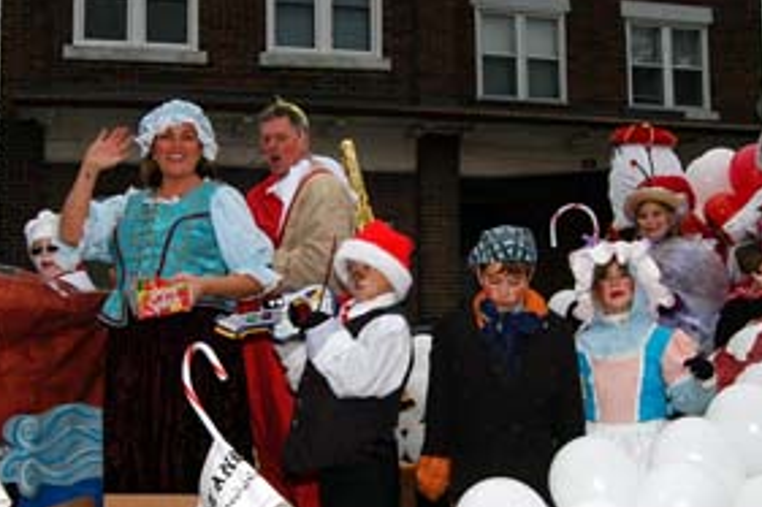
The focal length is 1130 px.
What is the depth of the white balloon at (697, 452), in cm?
332.4
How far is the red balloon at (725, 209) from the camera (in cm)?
689.8
